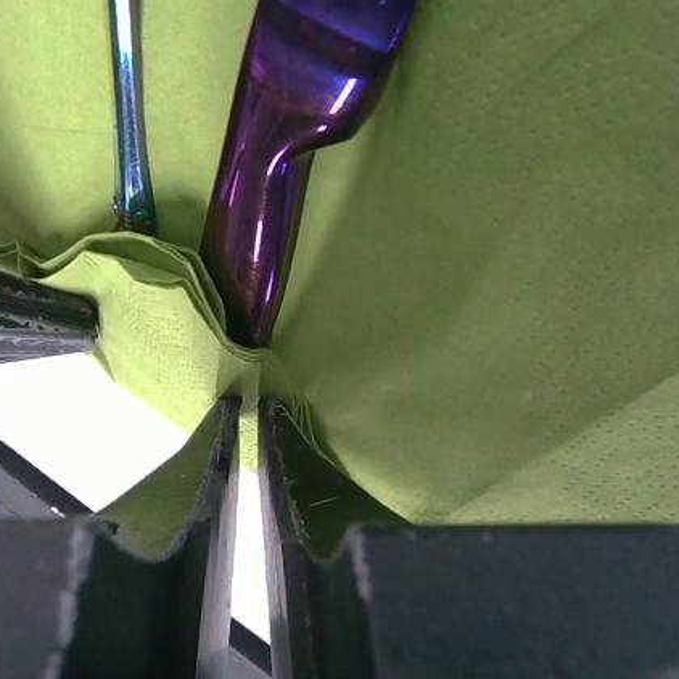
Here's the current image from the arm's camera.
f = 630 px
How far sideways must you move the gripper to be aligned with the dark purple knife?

Right: 1.1 cm.

